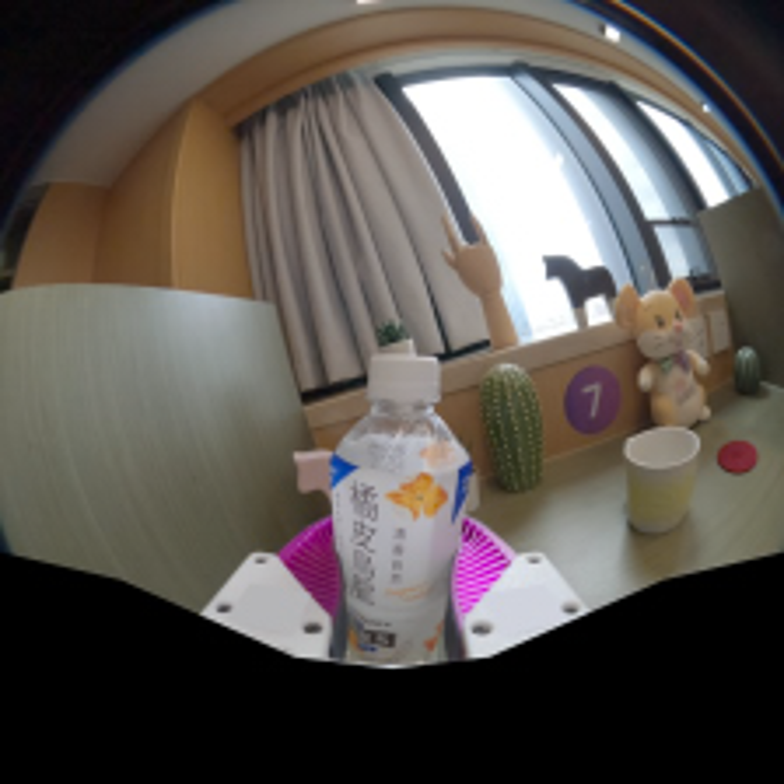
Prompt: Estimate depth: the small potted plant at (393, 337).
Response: Estimated at 504 mm.

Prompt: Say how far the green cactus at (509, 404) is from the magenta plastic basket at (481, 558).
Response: Approximately 312 mm.

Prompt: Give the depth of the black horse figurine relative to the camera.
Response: I'd say 477 mm.

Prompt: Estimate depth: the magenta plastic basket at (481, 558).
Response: Looks like 97 mm.

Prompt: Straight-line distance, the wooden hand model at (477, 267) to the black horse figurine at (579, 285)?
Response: approx 203 mm

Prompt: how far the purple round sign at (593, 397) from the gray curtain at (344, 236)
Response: Roughly 714 mm in a straight line.

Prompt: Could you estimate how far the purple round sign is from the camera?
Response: I'd estimate 436 mm.

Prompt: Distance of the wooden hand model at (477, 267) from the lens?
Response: The depth is 530 mm.

